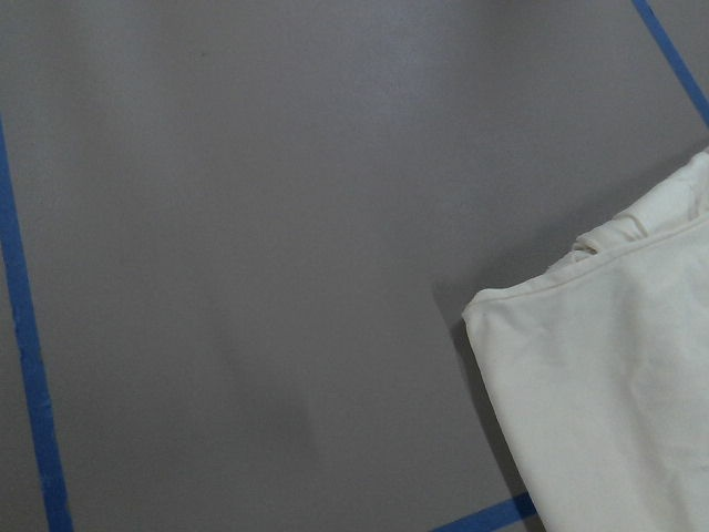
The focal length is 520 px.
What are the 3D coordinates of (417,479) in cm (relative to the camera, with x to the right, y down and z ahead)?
(2.9, 9.8, 24.0)

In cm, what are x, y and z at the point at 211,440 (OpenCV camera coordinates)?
(-6.7, 8.0, 24.0)

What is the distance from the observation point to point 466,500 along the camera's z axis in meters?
0.24

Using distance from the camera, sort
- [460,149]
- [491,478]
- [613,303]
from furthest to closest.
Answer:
[460,149]
[613,303]
[491,478]

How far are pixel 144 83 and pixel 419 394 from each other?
8.97 inches

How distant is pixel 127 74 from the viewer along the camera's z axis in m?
0.29

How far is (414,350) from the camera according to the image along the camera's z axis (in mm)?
258

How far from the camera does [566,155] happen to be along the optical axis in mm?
296

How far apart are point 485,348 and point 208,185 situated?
0.17 m

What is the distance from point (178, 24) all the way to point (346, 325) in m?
0.20

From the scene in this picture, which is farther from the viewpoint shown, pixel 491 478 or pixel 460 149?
pixel 460 149

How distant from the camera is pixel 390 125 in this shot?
294 mm

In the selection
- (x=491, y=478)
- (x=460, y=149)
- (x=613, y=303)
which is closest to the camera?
(x=491, y=478)

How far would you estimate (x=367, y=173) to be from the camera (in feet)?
0.94

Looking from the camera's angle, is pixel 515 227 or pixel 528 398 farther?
pixel 515 227

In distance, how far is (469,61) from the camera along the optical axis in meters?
0.31

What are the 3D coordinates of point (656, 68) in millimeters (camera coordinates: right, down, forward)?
(187, -125, 319)

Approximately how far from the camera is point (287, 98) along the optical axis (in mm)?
295

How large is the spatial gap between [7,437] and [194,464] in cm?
8.6

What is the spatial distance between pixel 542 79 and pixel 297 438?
0.25 metres

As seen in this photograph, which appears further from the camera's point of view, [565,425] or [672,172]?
[672,172]

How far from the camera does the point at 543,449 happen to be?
0.809 ft

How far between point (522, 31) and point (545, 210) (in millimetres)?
120
